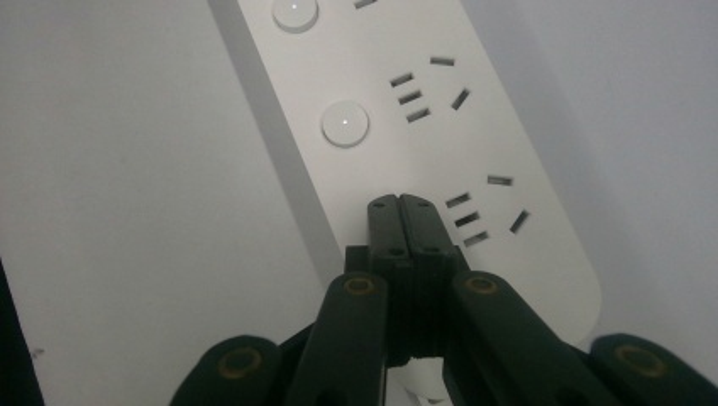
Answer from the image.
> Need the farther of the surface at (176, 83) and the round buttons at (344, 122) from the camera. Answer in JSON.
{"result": "surface at (176, 83)"}
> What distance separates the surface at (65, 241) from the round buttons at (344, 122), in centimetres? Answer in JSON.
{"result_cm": 12.4}
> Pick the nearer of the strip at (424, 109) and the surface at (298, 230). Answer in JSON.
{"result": "strip at (424, 109)"}
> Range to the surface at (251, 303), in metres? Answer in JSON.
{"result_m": 0.141}
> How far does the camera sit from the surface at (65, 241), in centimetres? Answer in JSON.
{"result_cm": 14.6}
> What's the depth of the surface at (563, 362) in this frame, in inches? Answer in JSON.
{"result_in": 2.0}
